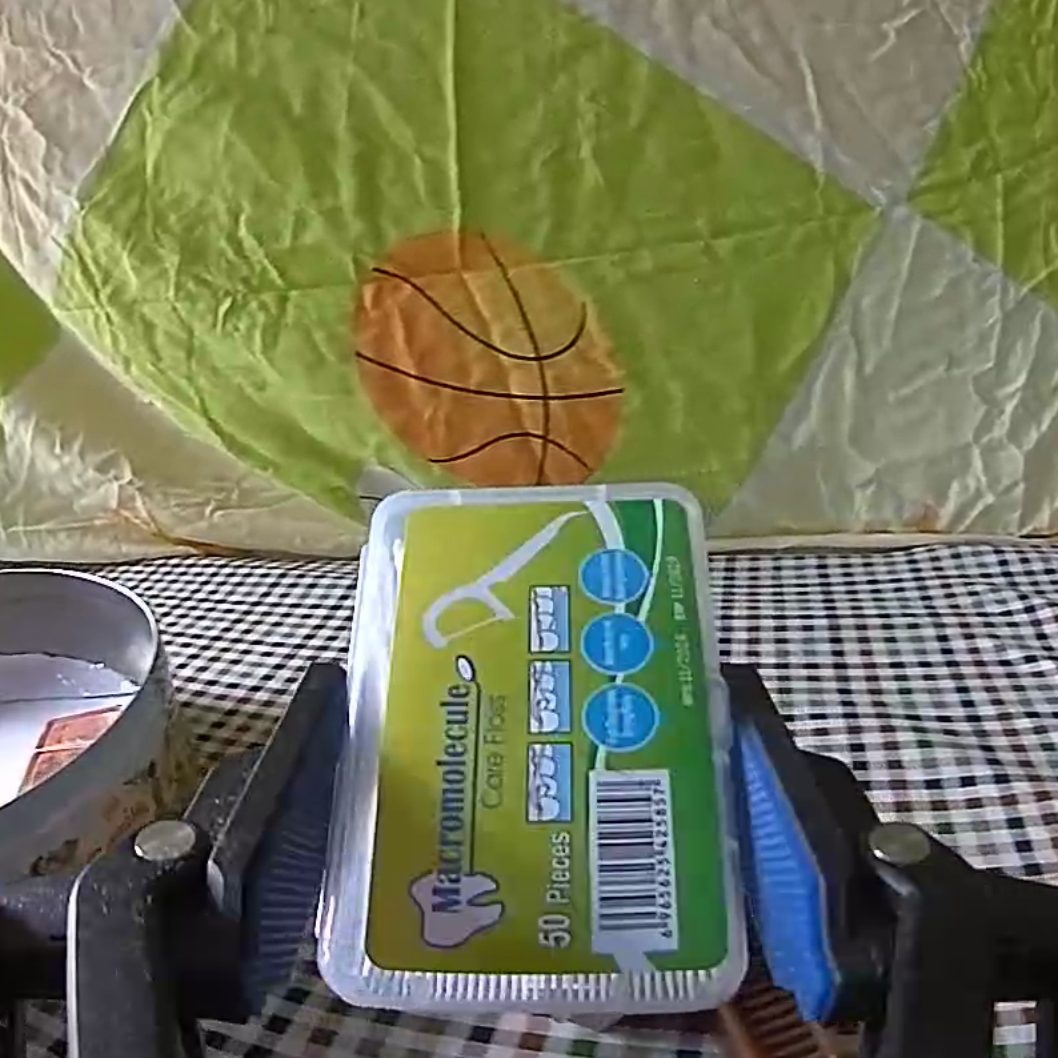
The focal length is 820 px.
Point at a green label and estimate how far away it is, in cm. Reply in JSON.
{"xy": [550, 758], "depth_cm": 9.6}
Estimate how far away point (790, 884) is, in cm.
7.6
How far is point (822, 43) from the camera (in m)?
0.390
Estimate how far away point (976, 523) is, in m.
0.452
